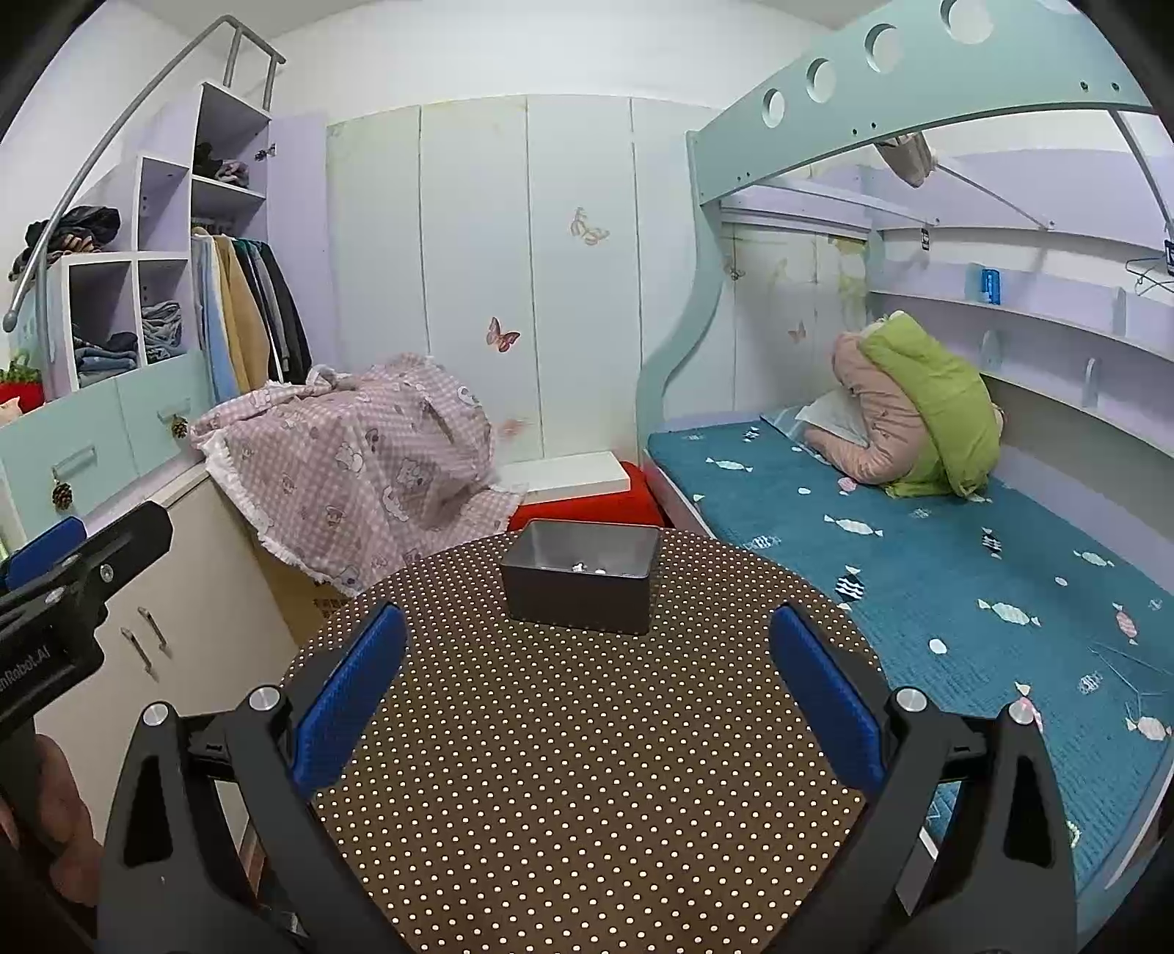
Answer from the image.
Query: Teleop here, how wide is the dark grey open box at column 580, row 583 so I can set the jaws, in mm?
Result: 140
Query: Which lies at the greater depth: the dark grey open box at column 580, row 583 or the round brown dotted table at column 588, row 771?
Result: dark grey open box
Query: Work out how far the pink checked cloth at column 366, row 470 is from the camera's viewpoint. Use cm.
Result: 90.0
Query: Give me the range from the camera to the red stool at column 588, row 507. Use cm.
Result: 147.7
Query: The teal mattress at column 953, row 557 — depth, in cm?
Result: 83.2
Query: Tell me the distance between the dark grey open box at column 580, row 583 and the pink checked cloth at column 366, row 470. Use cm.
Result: 69.9
